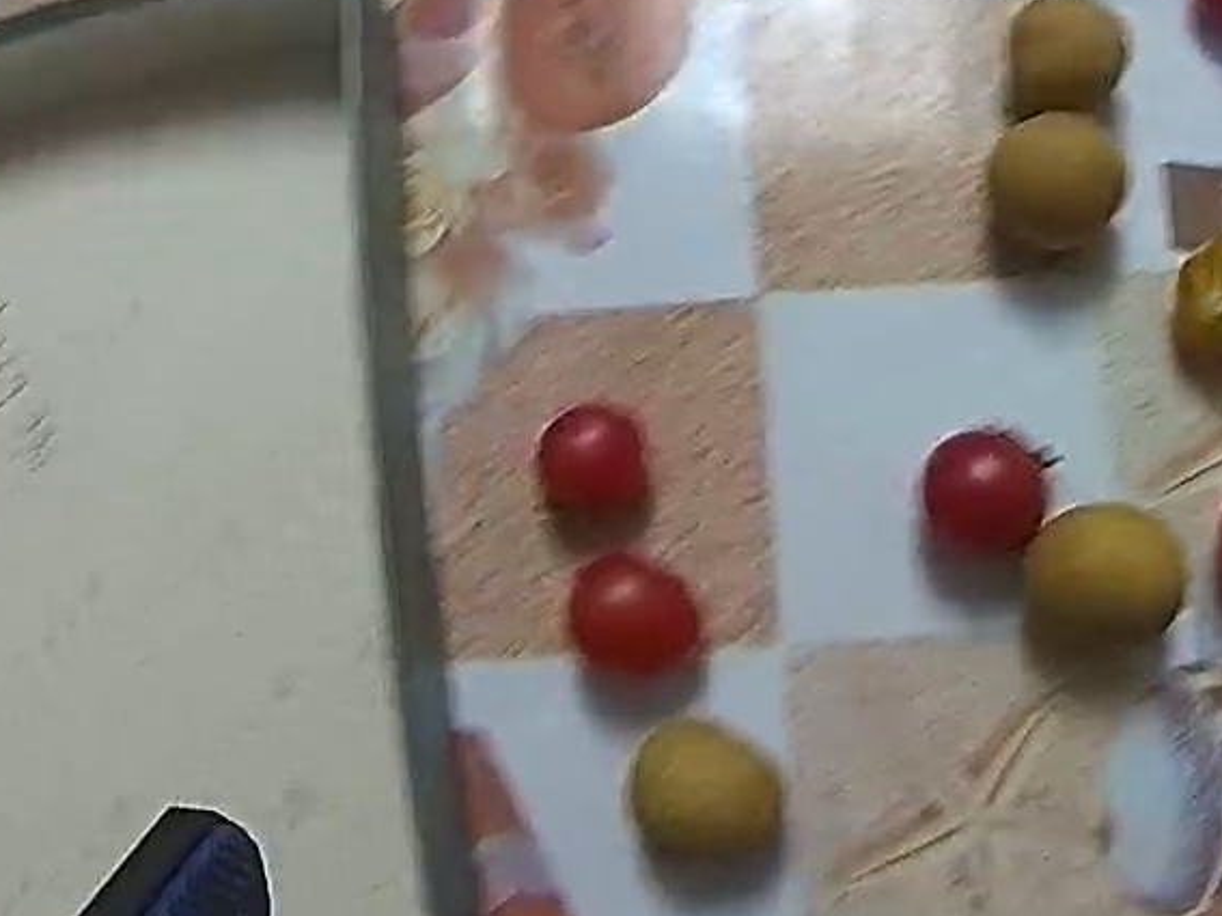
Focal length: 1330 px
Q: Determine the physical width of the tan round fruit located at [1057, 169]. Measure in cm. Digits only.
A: 2.6
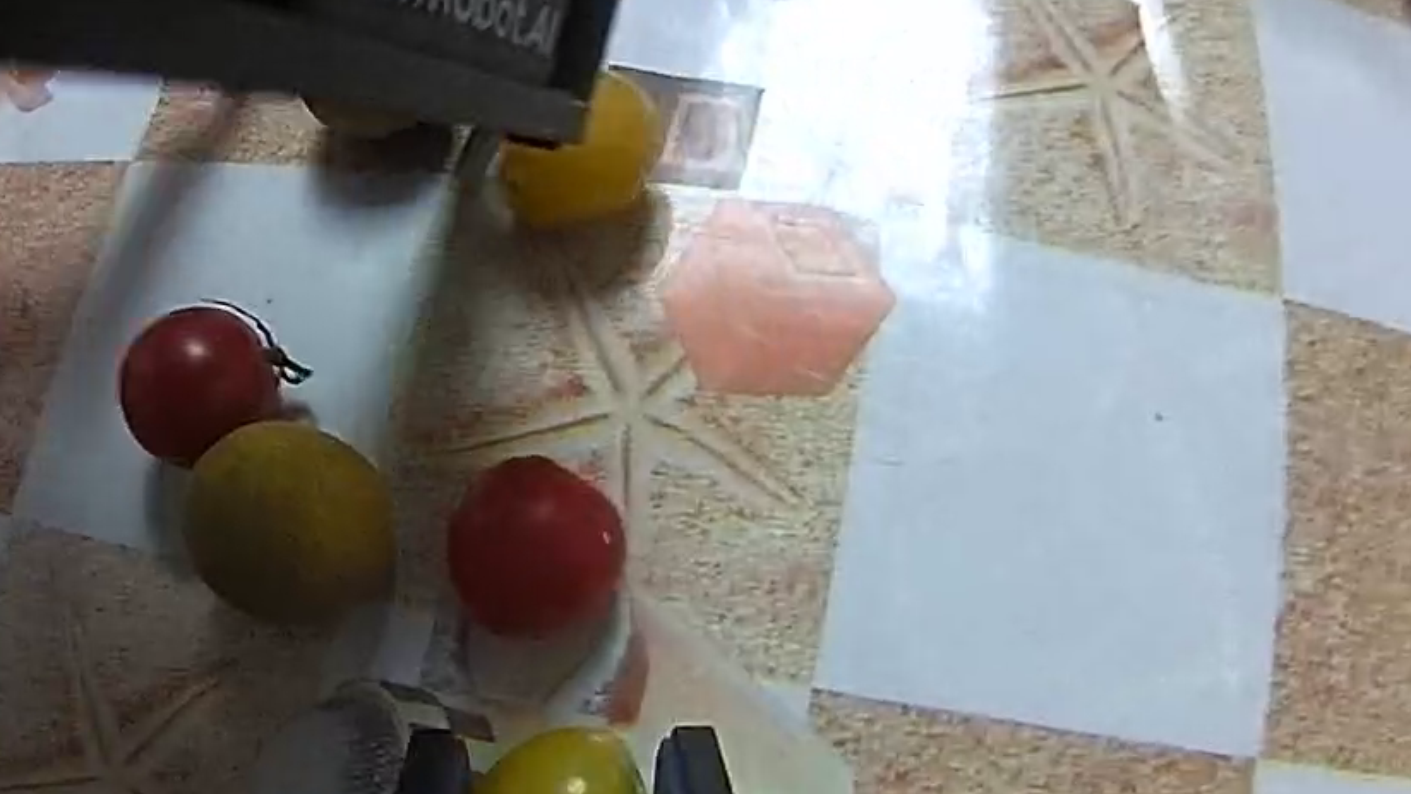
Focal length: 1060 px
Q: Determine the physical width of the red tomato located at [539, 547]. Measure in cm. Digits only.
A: 2.1
